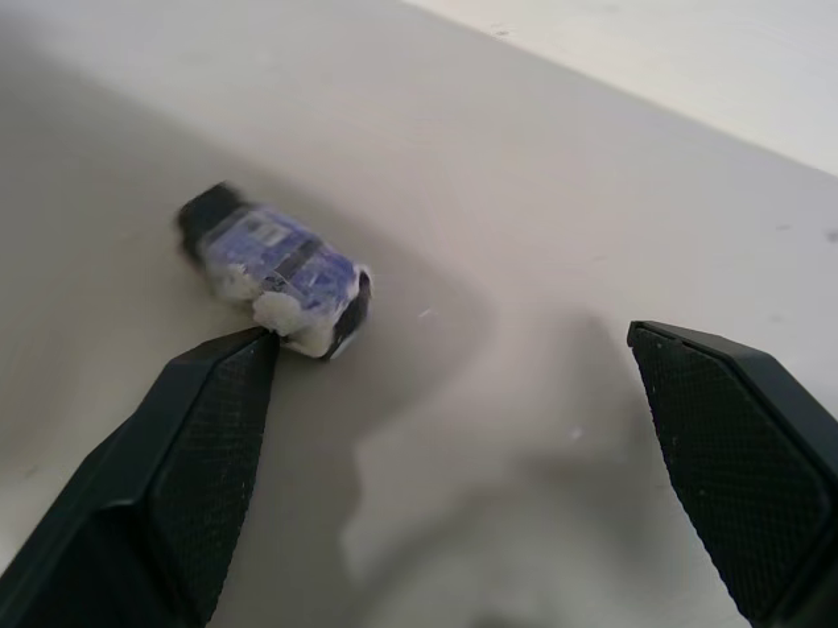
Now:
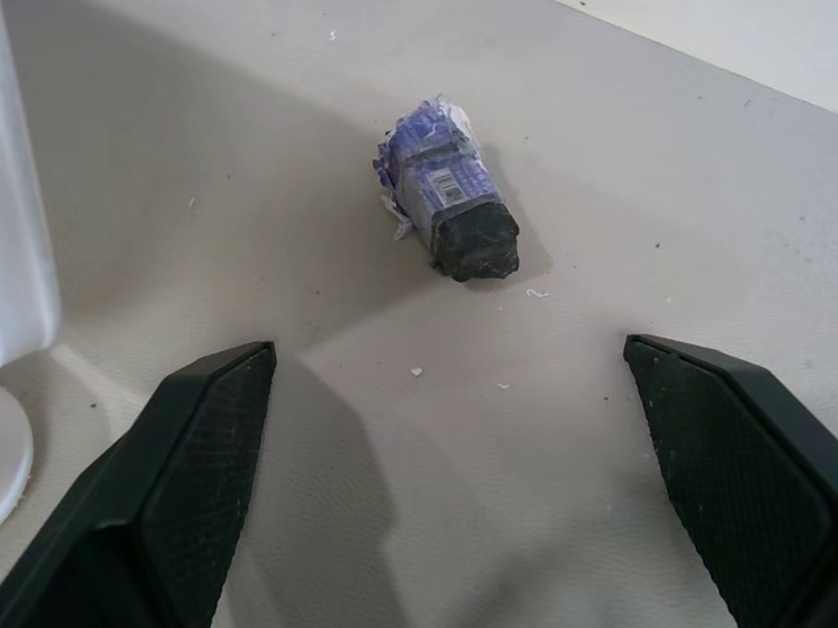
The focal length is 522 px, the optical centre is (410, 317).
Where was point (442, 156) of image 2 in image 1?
moved
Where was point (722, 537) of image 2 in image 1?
on the gripper
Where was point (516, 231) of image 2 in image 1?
moved
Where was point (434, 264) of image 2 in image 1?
moved
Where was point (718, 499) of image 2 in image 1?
on the gripper
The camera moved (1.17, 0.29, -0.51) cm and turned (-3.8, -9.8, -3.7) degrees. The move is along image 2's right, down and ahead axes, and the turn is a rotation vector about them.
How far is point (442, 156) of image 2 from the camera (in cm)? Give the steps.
Same point in image 1: it moved, so can't triangulate
Estimated depth ≈ 10.4 cm
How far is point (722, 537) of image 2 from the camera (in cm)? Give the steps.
Same point in image 1: it moves with the camera, so can't triangulate
Estimated depth ≈ 7.2 cm
